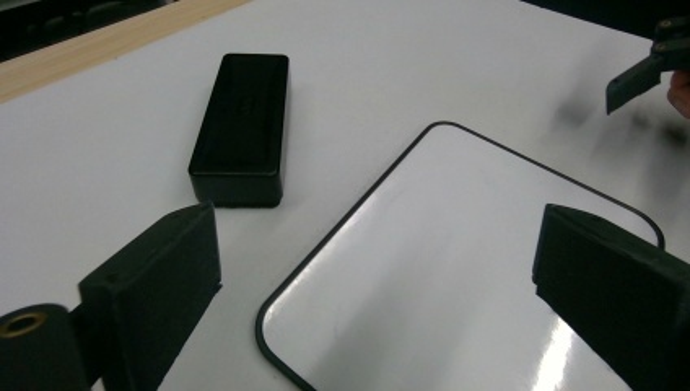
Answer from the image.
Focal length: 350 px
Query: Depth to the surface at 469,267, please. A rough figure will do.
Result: Its depth is about 19 cm.
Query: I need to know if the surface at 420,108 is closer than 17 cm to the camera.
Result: no
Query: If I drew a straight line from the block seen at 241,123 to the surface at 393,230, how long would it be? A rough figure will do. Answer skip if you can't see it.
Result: 11 cm
